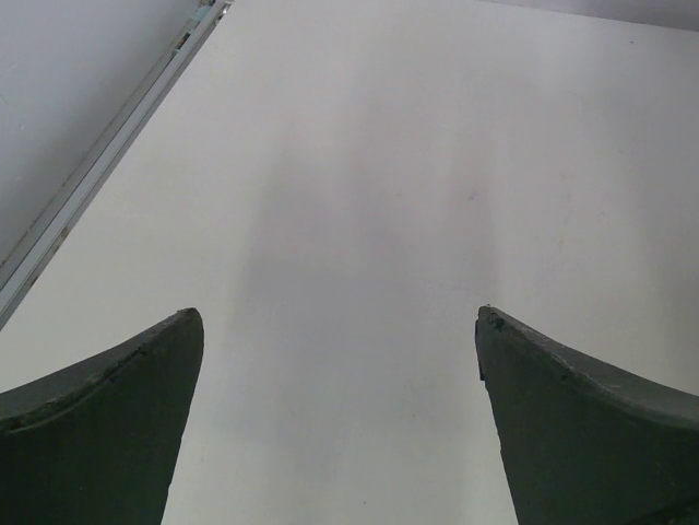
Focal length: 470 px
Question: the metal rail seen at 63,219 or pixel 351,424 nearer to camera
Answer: Pixel 351,424.

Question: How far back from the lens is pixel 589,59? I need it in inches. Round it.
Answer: 16 in.

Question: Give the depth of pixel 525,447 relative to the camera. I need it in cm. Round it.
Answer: 11 cm.

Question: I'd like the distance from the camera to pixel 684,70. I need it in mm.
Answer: 389 mm.

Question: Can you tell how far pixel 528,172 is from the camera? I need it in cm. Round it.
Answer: 32 cm.

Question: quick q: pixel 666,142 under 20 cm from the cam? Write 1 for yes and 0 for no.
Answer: 0

